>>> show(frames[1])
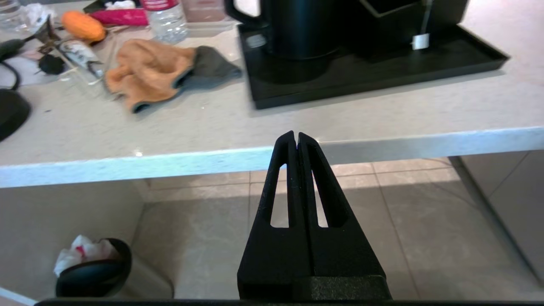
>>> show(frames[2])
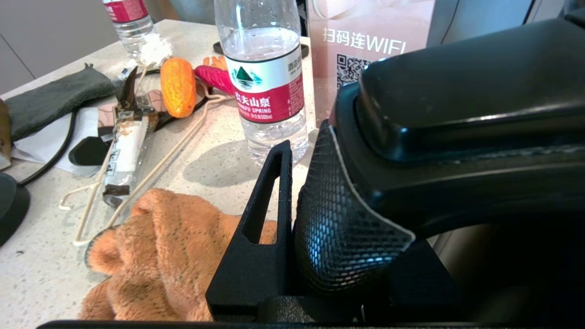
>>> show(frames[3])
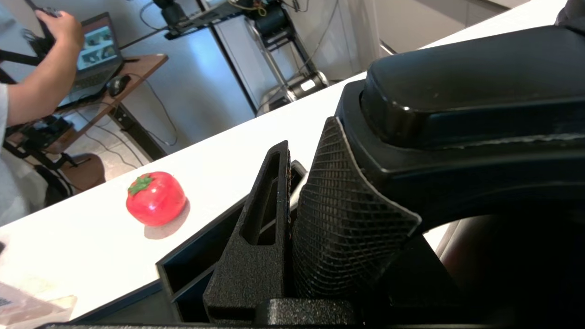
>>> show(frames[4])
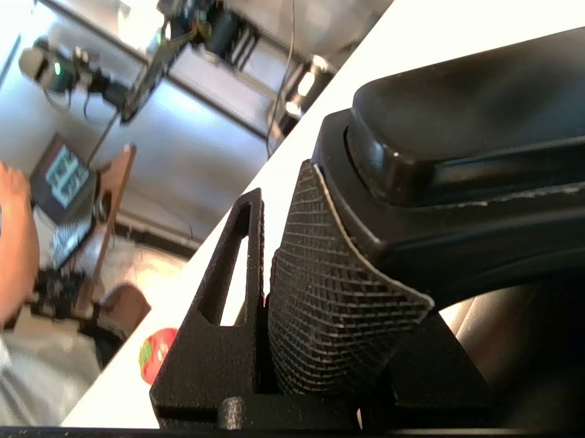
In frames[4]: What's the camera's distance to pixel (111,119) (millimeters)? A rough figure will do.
1460 mm
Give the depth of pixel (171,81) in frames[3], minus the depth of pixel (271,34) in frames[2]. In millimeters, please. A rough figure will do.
1332 mm
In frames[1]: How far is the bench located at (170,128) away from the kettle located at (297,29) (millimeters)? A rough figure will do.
230 mm
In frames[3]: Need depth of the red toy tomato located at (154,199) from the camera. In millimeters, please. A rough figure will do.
399 mm
